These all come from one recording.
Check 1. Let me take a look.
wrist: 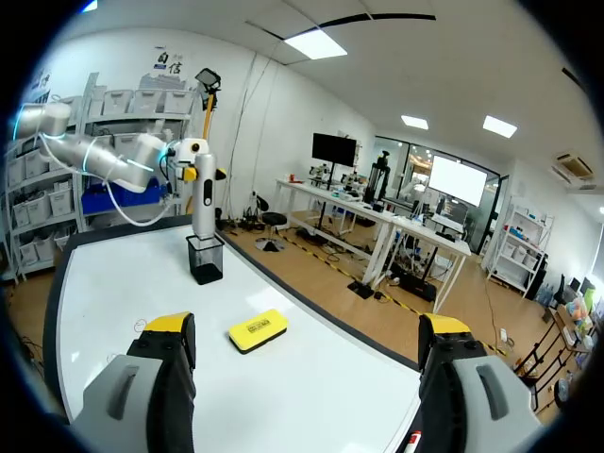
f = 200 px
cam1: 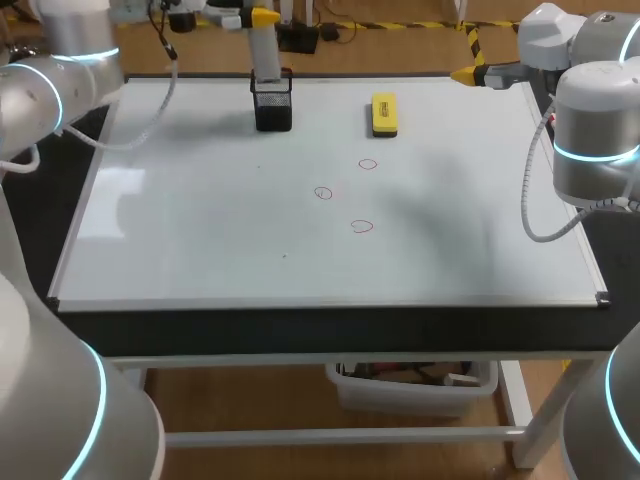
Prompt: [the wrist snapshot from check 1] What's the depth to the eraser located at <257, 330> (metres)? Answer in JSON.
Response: {"result_m": 0.31}

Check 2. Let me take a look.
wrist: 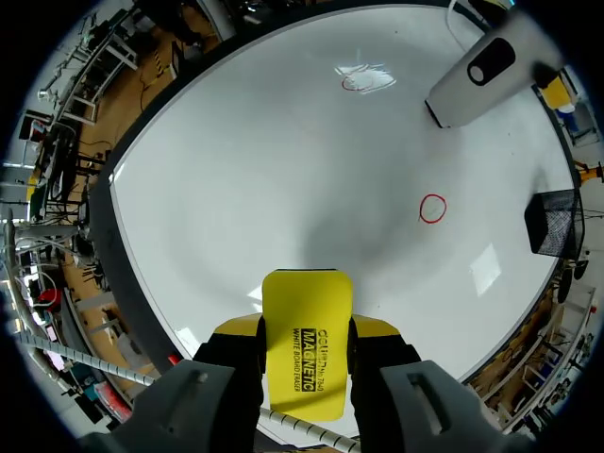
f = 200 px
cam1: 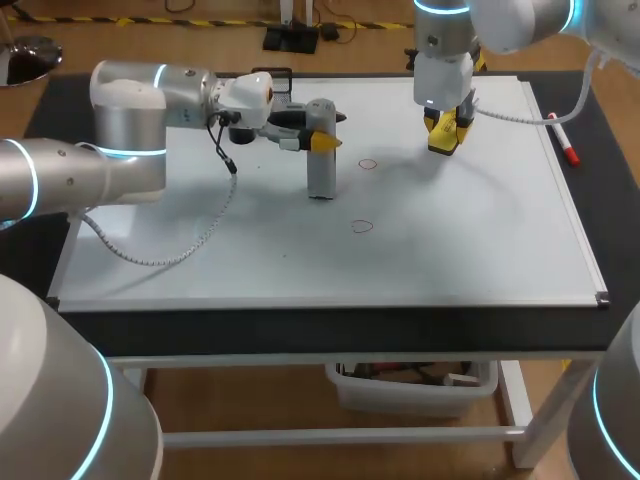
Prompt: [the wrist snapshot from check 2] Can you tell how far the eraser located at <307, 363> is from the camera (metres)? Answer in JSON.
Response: {"result_m": 0.08}

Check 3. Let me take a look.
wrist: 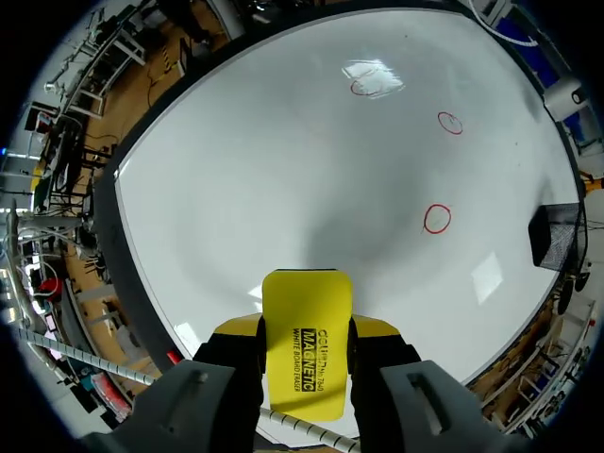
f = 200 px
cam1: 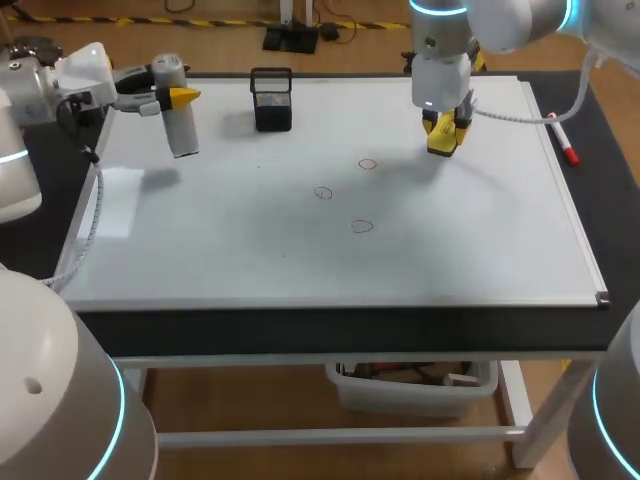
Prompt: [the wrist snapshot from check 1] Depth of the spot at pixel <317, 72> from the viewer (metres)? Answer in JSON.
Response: {"result_m": 2.52}

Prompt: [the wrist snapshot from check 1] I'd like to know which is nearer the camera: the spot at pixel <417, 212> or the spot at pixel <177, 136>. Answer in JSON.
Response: {"result": "spot at pixel <177, 136>"}

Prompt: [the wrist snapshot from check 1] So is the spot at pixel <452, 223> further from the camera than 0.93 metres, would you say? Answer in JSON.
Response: {"result": true}

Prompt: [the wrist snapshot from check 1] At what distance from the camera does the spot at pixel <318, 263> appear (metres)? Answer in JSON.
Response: {"result_m": 2.23}

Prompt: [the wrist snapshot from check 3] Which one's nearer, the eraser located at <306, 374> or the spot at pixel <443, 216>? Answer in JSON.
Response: {"result": "eraser located at <306, 374>"}

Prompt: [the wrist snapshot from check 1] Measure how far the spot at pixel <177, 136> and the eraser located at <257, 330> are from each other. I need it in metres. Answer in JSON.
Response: {"result_m": 2.35}

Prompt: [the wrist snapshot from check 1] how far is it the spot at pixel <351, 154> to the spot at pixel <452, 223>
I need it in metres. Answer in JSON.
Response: {"result_m": 1.42}

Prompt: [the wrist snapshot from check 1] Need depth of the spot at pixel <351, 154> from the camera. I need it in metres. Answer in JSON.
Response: {"result_m": 2.27}

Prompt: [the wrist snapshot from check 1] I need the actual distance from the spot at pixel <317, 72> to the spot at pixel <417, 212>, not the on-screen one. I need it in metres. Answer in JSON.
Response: {"result_m": 2.74}

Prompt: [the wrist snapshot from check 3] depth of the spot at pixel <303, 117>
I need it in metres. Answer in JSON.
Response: {"result_m": 0.18}

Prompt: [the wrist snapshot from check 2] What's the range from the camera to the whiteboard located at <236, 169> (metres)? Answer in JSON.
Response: {"result_m": 0.18}

